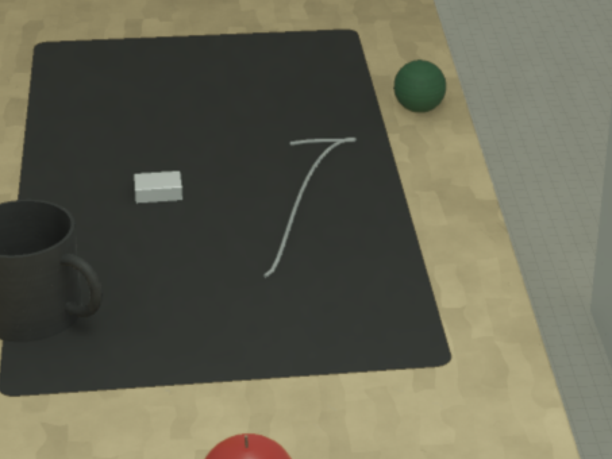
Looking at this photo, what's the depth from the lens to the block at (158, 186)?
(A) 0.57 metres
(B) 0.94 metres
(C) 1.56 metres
C
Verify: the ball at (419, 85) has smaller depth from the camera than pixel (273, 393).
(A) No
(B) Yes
A
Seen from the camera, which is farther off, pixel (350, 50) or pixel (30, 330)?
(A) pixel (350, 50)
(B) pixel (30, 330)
A
